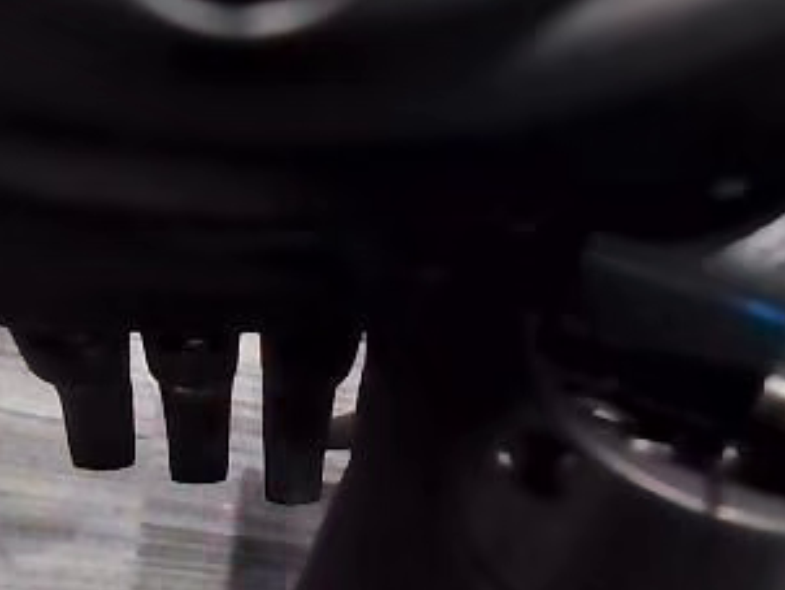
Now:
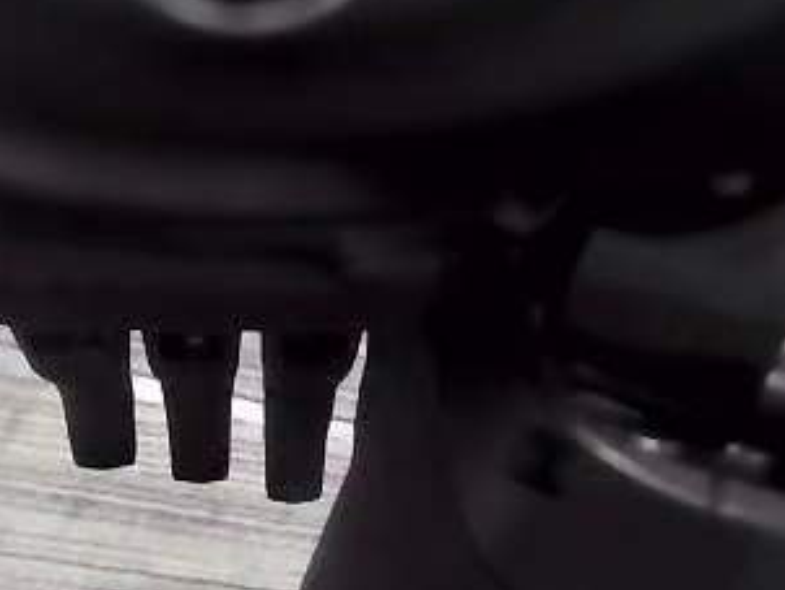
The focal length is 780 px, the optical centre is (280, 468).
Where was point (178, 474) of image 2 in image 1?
on the gripper
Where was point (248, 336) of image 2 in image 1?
on the gripper
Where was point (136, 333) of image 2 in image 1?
on the gripper
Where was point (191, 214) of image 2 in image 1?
on the gripper
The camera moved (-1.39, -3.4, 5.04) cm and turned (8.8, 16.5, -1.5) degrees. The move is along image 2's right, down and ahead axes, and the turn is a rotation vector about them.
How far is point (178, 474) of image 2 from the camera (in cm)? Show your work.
In image 1: it moves with the camera, so can't triangulate
Depth ≈ 7.0 cm
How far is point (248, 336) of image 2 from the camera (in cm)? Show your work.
In image 1: it moves with the camera, so can't triangulate
Depth ≈ 9.5 cm
